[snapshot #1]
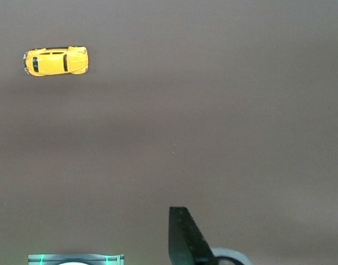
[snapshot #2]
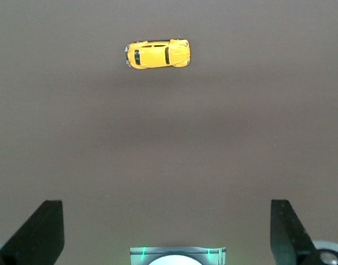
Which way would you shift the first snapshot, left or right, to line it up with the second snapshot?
right

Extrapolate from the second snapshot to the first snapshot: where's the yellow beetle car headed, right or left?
left

